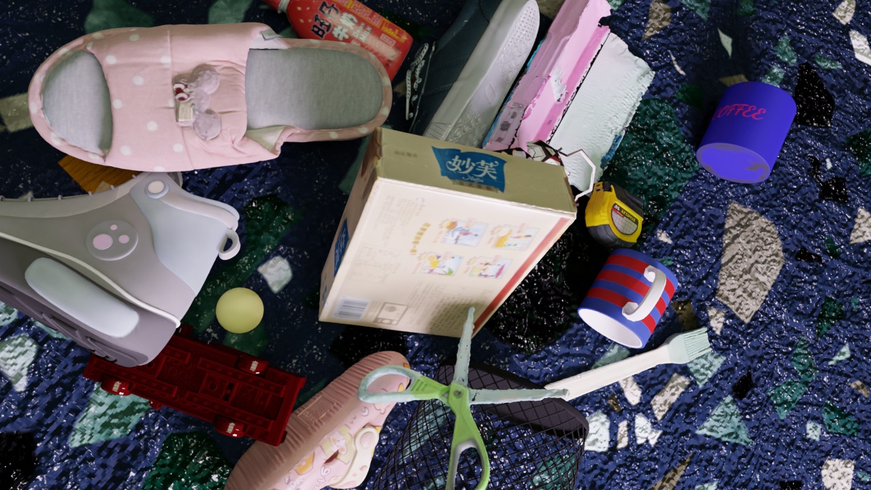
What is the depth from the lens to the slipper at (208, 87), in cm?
48.7
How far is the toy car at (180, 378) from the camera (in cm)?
52.1
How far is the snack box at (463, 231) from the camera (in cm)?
52.1
